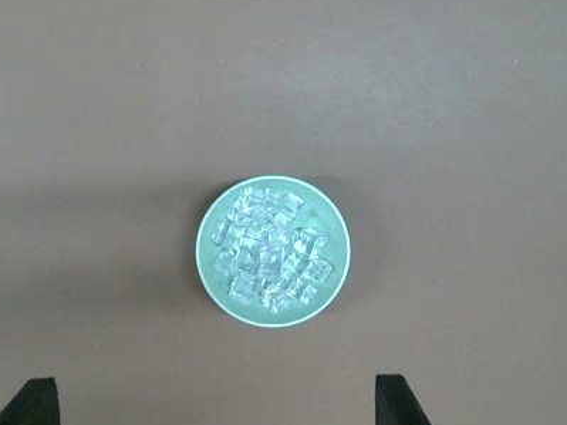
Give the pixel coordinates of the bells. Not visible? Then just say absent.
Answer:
absent
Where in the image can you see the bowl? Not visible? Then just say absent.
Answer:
<206, 255>
